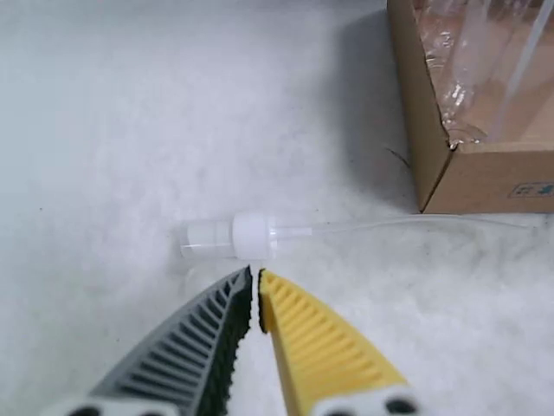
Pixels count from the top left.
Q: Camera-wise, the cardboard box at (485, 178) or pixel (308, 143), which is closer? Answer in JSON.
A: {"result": "cardboard box at (485, 178)"}
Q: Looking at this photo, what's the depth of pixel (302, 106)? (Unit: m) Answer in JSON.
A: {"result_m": 0.228}
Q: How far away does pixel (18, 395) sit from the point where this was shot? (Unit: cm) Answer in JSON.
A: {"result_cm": 16.5}
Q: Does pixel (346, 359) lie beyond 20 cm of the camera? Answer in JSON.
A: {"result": false}
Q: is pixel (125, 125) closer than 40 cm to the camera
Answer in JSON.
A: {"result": true}
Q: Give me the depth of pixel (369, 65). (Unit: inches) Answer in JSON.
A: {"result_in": 9.4}
